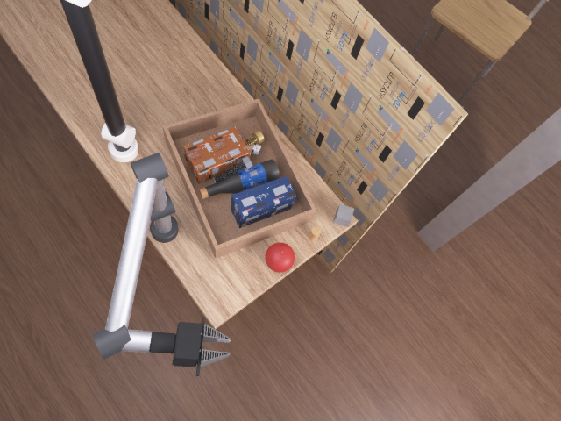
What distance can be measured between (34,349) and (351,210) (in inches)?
56.96

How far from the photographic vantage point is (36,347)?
1.927 m

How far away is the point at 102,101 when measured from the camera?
3.651 feet

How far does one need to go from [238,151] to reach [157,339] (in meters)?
0.585

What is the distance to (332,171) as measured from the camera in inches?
65.67

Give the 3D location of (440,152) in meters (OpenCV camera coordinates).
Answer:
(0.905, -0.330, 2.605)

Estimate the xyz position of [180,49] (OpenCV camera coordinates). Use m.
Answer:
(-0.330, -0.529, 1.545)

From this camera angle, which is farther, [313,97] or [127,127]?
[313,97]

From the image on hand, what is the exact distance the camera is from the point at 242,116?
57.01 inches

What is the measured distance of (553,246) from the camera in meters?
2.463

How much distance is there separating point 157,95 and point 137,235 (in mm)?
663

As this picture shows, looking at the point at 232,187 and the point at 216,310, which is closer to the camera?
the point at 216,310

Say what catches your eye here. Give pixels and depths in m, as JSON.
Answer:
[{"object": "cube", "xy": [344, 215], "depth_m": 1.338}, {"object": "box", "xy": [262, 202], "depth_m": 1.261}, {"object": "bottle", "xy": [243, 179], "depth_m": 1.320}]

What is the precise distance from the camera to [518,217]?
8.223 feet

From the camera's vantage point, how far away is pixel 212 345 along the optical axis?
2024 millimetres

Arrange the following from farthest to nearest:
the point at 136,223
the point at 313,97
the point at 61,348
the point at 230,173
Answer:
the point at 61,348 > the point at 313,97 > the point at 230,173 > the point at 136,223

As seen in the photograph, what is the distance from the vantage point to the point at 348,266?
2255 millimetres

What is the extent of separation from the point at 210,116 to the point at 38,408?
4.466ft
